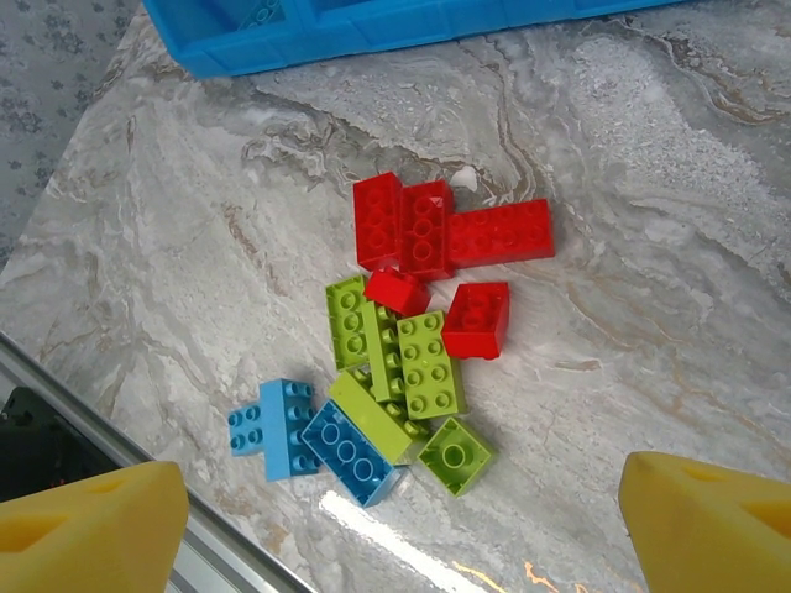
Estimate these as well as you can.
Out of the red lego at column 476, row 324 and the blue brick at column 334, row 437, the TCP is closer to the red lego.
Right now, the small green brick at column 433, row 373 is twenty centimetres from the gripper tips.
